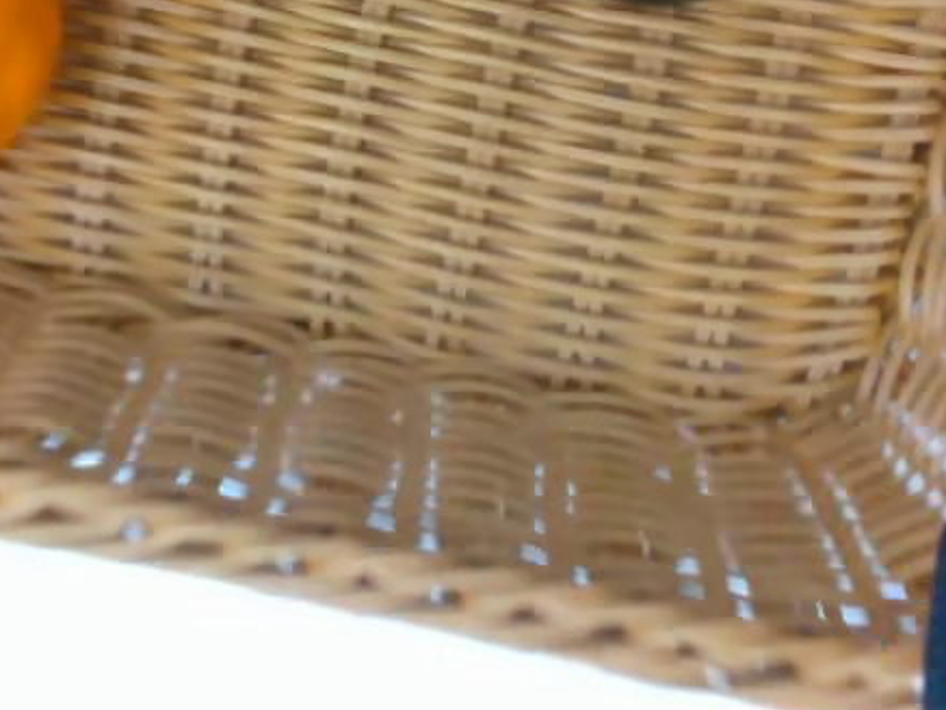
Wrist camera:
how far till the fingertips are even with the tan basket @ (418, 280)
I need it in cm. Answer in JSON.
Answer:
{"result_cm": 14.3}
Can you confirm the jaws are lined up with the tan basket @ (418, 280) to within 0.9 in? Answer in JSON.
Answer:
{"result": false}
